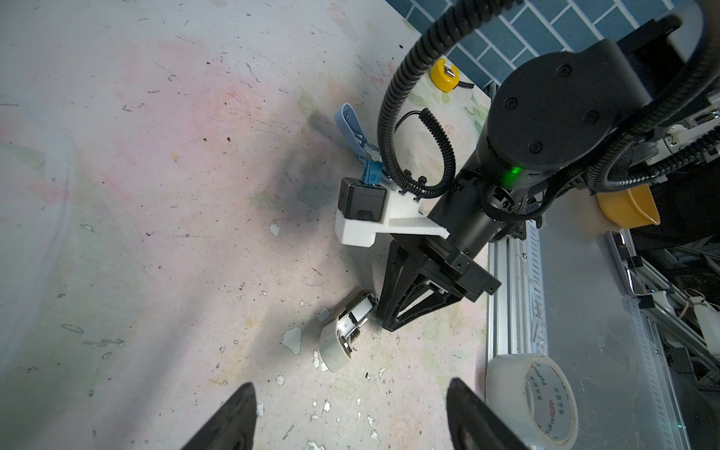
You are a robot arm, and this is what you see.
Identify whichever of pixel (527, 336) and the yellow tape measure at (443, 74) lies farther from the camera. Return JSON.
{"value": "yellow tape measure at (443, 74)"}
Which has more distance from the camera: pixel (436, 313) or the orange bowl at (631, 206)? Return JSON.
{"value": "orange bowl at (631, 206)"}
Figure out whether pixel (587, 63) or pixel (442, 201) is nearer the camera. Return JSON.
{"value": "pixel (587, 63)"}
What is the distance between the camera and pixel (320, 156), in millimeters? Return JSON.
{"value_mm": 306}
